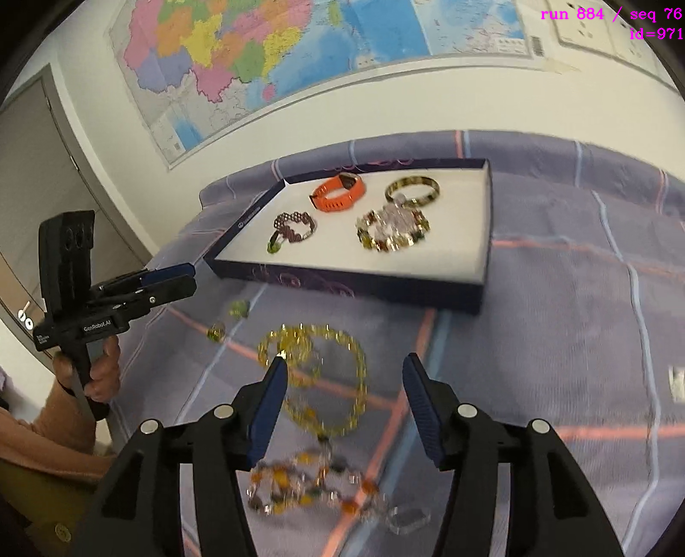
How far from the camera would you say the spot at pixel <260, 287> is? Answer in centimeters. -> The depth of the spot at pixel <260, 287> is 25.7 centimeters.
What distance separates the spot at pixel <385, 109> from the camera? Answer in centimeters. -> In this image, the depth of the spot at pixel <385, 109> is roughly 30.8 centimeters.
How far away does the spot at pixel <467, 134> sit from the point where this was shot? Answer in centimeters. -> Looking through the camera, the spot at pixel <467, 134> is about 26.9 centimeters away.
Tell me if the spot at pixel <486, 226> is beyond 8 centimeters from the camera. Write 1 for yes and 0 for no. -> 1
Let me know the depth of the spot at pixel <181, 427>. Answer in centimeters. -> Seen from the camera, the spot at pixel <181, 427> lies at a depth of 6.9 centimeters.
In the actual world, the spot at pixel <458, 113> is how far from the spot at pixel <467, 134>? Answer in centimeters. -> The distance from the spot at pixel <458, 113> to the spot at pixel <467, 134> is 3.4 centimeters.
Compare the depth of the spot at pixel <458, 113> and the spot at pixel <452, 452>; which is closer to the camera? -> Comparing the spot at pixel <458, 113> and the spot at pixel <452, 452>, the smaller distance from the camera belongs to the spot at pixel <452, 452>.
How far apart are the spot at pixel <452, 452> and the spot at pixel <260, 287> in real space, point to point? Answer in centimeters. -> The distance from the spot at pixel <452, 452> to the spot at pixel <260, 287> is 23.4 centimeters.
